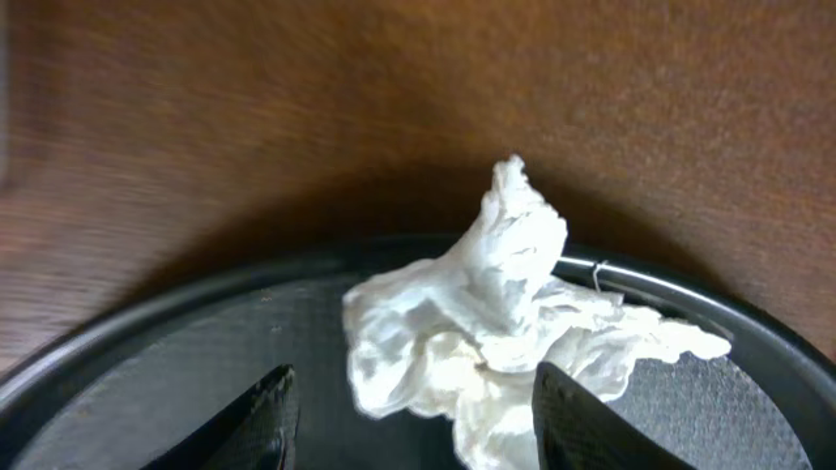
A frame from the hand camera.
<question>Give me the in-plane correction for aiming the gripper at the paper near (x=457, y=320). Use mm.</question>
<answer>Right: 10 mm / up: 8 mm.</answer>
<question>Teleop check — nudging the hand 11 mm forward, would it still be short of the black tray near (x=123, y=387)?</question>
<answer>Yep.</answer>
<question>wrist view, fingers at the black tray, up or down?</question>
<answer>Down.</answer>
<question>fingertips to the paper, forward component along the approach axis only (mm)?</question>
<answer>14 mm.</answer>
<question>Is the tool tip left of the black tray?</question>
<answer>Nope.</answer>
